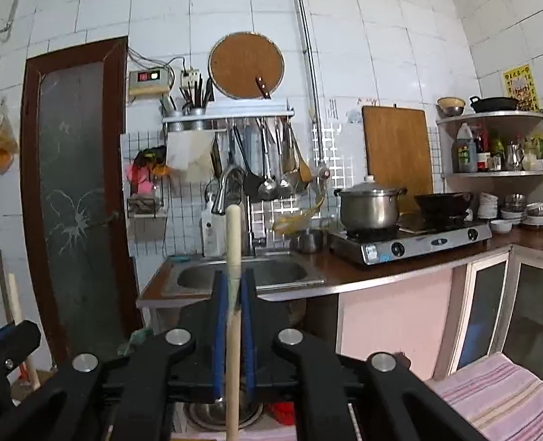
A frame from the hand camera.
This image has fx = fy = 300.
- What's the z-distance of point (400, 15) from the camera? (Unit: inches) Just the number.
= 58.1
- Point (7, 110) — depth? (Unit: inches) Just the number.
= 43.5
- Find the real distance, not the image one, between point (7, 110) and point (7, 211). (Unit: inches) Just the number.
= 22.6
